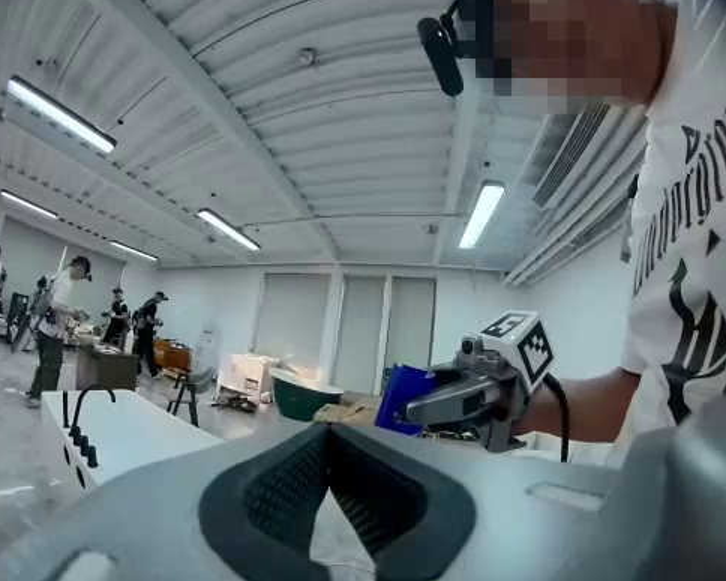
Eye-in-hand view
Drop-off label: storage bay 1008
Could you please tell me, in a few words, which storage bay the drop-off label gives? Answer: Storage bay 1008
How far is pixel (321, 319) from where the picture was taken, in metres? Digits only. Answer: 4.27
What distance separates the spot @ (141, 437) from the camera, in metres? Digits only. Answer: 0.72
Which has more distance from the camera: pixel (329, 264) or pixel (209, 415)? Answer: pixel (329, 264)
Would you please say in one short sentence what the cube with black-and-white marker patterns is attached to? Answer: The marker cube is on top of the grey hand-held gripper at the right.
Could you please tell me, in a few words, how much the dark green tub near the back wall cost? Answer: Sorry, the photo can't tell.
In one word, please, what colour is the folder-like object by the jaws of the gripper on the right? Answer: Blue
